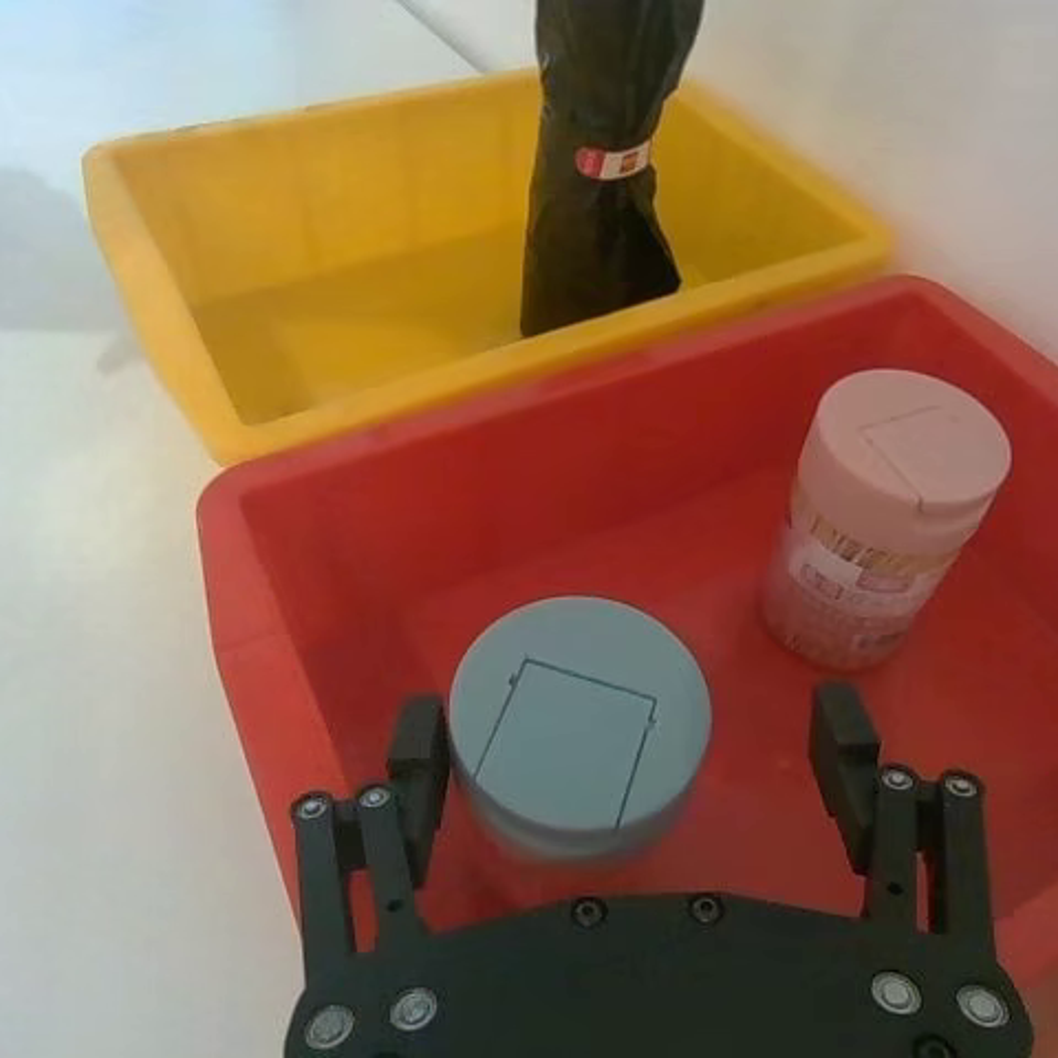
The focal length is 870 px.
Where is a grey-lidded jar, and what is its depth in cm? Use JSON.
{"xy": [578, 726], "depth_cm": 16.6}
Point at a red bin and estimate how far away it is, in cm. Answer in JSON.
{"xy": [303, 571], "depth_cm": 23.5}
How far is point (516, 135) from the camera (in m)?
0.38
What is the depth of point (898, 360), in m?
0.29
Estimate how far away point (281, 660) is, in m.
0.18
